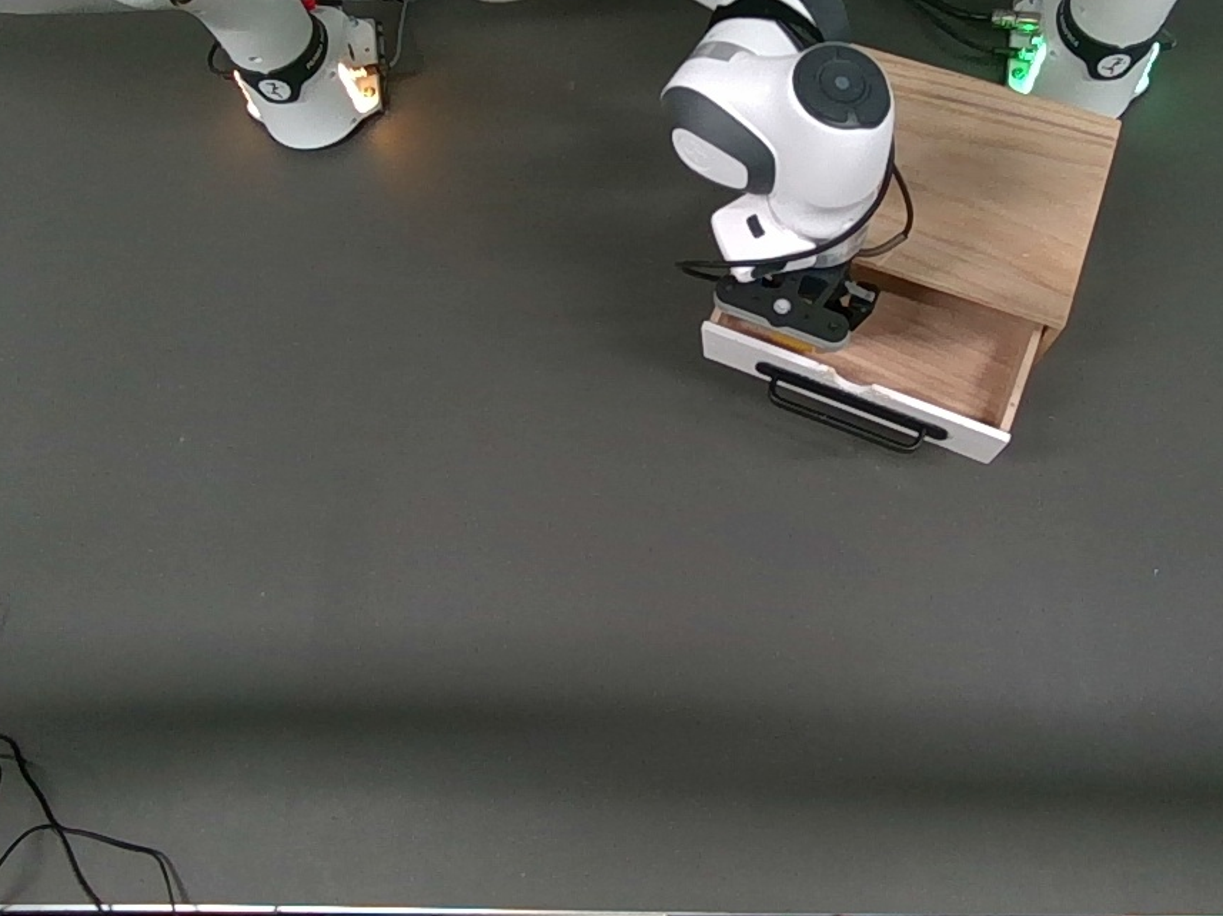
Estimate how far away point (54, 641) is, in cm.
104.6
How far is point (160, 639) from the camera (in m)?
1.039
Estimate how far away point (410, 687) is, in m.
1.014
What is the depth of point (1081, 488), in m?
1.056
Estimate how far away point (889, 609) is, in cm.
102.1
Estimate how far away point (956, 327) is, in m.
0.998
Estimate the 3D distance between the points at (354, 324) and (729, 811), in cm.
72.6
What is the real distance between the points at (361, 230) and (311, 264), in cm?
7.8
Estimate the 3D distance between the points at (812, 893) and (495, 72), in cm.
109.5
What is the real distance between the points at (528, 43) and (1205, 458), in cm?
102.5
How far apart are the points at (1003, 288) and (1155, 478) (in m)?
0.327
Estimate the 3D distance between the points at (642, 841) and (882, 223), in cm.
67.7
